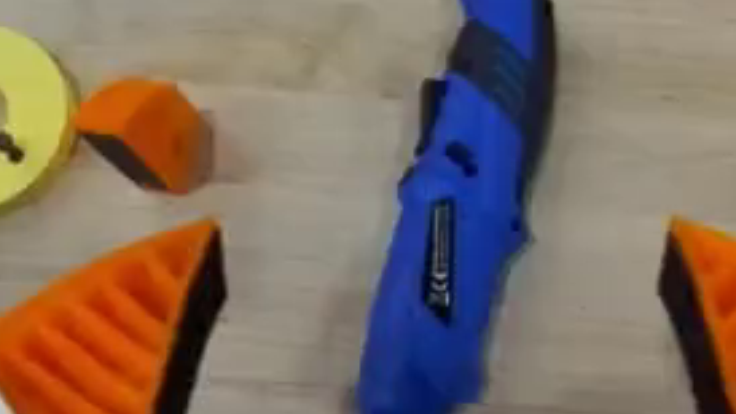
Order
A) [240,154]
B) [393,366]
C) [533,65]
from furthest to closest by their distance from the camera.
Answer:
[240,154] > [533,65] > [393,366]

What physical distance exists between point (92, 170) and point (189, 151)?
50 mm

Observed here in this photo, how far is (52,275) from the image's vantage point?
43.6cm

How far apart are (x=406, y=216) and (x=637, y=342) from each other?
113 mm

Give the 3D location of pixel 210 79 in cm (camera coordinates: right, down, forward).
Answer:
(-7.2, -5.9, 45.4)

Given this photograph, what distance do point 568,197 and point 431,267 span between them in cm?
8.3

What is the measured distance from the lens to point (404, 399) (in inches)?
14.65

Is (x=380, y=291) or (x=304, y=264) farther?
(x=304, y=264)

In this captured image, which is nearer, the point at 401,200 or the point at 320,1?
the point at 401,200

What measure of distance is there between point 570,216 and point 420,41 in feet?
0.348

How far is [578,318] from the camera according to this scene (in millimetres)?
416

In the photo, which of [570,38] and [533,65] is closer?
[533,65]

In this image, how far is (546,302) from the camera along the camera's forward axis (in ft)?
1.372

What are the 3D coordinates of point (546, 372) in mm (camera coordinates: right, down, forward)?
(75, 69, 411)

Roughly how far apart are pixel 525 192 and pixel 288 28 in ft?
0.452

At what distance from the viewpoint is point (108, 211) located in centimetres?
44.3

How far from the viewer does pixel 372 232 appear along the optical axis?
431 mm

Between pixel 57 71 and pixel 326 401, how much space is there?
0.189 metres

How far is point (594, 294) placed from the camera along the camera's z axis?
1.369 ft

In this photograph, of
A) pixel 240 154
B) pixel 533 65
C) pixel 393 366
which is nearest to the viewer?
pixel 393 366

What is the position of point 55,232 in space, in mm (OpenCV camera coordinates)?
(-138, 11, 442)

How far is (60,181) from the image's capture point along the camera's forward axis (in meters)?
0.448

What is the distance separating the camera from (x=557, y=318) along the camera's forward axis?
0.416 metres
